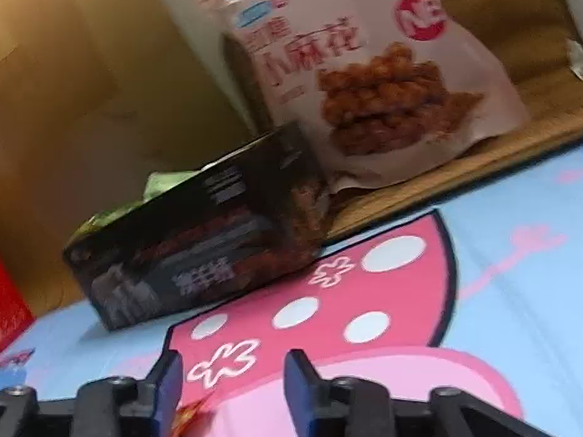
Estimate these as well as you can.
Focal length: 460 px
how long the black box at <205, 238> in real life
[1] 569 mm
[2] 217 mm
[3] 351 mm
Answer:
[2] 217 mm
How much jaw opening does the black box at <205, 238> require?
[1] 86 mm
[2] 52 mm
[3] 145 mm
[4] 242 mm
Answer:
[1] 86 mm
